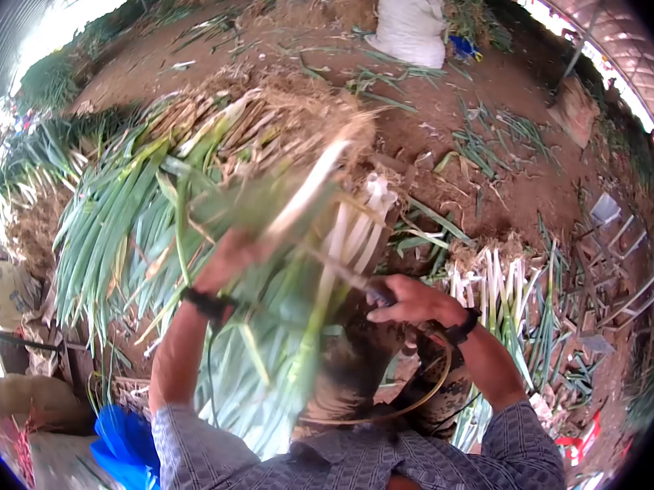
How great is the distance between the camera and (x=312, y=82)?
69.2 cm

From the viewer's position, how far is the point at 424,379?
1.425 feet

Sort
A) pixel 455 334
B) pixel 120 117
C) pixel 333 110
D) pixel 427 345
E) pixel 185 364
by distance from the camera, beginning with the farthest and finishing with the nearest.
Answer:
1. pixel 120 117
2. pixel 333 110
3. pixel 427 345
4. pixel 455 334
5. pixel 185 364

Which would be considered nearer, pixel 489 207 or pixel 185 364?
pixel 185 364

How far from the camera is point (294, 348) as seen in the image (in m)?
0.50

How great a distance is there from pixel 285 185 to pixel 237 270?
0.822 ft

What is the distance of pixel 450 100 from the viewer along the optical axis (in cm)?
124.5

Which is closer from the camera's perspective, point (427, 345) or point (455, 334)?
point (455, 334)

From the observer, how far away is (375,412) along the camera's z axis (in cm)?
43.4

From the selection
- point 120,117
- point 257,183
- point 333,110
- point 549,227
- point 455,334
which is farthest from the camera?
point 120,117

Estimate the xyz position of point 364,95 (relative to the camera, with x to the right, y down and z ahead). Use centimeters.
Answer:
(21.8, -81.9, 119.6)

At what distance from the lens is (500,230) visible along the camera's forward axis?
94.3 cm

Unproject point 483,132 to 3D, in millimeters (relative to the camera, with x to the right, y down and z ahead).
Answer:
(940, -653, 1166)

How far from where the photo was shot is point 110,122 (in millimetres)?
1165

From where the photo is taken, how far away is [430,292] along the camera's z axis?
349 mm

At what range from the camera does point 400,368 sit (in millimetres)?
805

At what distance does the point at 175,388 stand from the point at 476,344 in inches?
17.69

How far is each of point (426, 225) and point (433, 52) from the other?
1.30 metres

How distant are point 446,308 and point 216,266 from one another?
0.35 metres

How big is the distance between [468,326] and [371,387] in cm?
24.1

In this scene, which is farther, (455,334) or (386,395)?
(386,395)

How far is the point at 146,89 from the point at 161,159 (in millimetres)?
1619

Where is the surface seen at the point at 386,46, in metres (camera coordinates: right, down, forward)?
(0.428, -1.363, 1.295)
